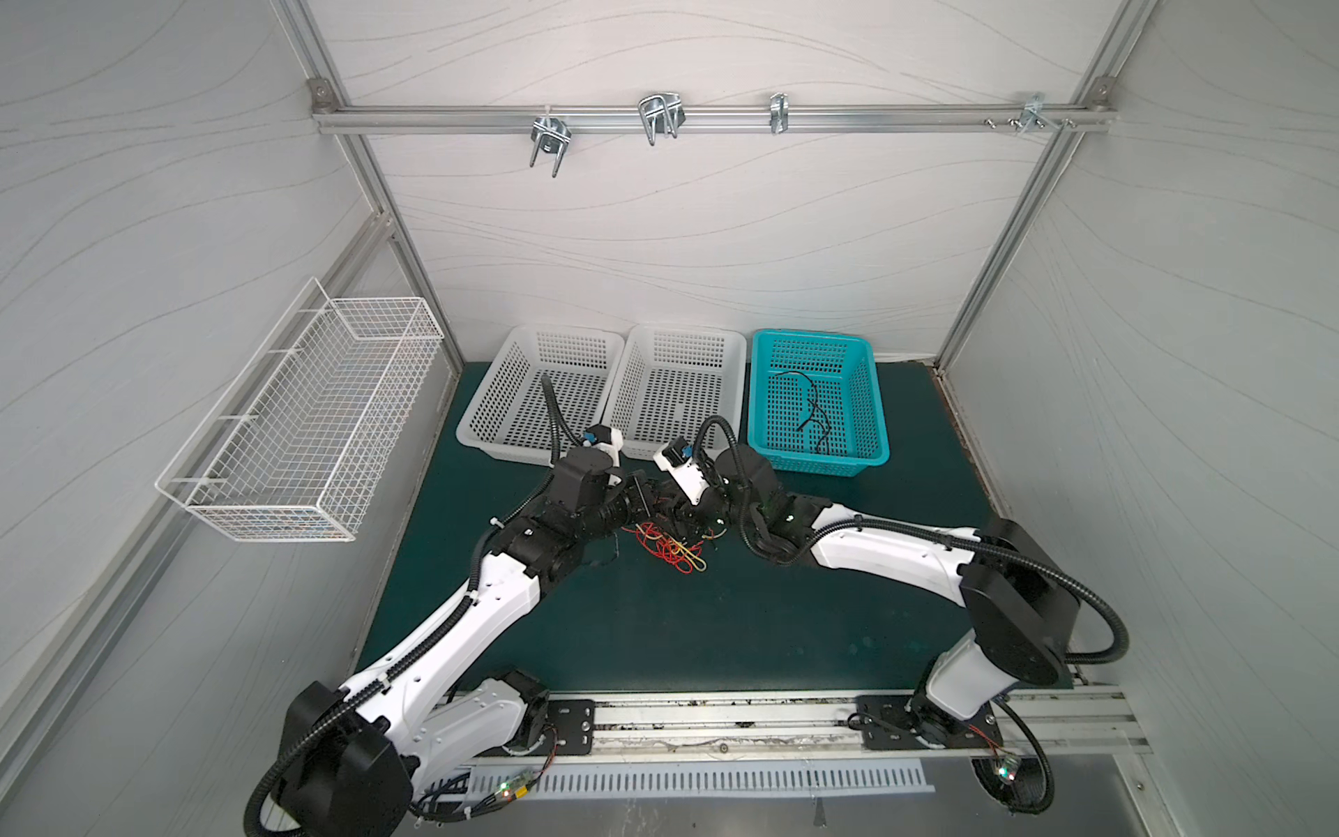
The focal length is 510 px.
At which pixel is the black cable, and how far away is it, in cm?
(816, 406), 115.9 cm
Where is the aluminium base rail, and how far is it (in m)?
(665, 718), 0.766 m
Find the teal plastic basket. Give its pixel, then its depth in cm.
(817, 400), 116.6 cm
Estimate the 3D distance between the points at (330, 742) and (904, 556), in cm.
55.4
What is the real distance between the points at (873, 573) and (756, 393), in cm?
52.5
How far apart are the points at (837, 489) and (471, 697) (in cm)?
81.4
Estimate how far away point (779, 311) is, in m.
1.180
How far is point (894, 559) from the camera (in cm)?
53.0
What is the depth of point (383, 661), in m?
0.441
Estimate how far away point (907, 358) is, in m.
1.268
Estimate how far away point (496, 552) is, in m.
0.543
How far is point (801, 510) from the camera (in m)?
0.647
